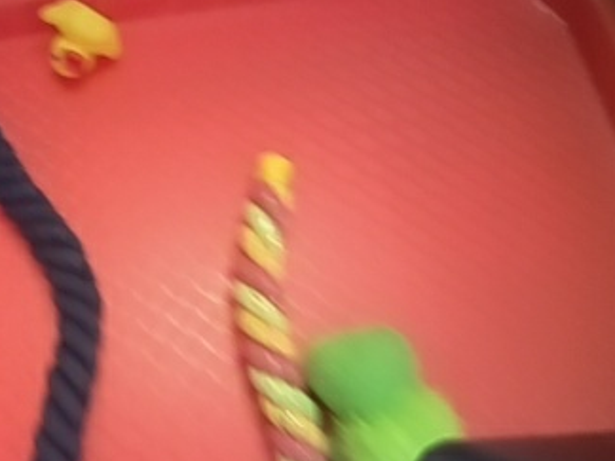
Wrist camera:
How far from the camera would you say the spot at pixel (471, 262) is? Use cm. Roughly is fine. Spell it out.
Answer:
Twenty-six centimetres
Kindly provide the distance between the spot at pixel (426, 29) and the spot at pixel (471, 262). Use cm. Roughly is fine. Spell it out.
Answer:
Eleven centimetres
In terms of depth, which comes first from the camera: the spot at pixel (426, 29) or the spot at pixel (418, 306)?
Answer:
The spot at pixel (418, 306)
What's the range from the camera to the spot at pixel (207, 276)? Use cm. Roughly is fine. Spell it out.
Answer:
Twenty-four centimetres
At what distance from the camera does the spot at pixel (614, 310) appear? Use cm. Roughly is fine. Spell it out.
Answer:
Twenty-seven centimetres
